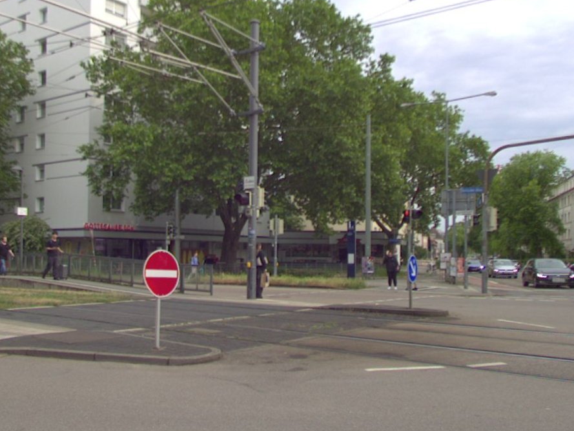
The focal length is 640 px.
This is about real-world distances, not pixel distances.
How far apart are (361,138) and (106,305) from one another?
2581 cm

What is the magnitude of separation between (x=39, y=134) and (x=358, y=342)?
169 ft

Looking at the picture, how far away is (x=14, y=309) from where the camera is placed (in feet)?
49.6

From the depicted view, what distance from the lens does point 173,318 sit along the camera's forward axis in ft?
42.5

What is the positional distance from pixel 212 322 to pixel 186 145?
27014 mm

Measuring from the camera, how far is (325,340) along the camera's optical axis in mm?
9950

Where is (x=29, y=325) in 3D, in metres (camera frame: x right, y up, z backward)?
(-4.65, -1.94, -11.12)

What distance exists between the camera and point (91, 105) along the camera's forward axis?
51918 millimetres

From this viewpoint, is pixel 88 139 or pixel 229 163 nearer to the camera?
pixel 229 163

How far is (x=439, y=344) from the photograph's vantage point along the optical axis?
32.2ft

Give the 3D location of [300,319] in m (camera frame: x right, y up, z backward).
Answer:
(0.25, -2.09, -13.36)

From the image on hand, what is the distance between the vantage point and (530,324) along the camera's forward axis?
13278 mm

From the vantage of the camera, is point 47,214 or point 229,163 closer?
point 229,163

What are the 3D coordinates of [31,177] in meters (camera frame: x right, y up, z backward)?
(-22.95, 3.38, -55.64)

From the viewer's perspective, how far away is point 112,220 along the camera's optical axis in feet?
175

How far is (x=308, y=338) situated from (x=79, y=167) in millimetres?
45531

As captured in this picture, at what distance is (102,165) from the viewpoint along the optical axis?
152 ft

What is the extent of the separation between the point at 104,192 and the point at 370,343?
151ft

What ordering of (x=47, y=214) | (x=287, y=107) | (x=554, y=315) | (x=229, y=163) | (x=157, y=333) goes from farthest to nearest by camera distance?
1. (x=47, y=214)
2. (x=287, y=107)
3. (x=229, y=163)
4. (x=554, y=315)
5. (x=157, y=333)

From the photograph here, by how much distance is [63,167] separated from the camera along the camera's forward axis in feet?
174

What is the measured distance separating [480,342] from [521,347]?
681 millimetres

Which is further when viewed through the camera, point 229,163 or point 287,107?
point 287,107

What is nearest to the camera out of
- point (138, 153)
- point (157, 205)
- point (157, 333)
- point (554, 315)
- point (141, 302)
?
point (157, 333)
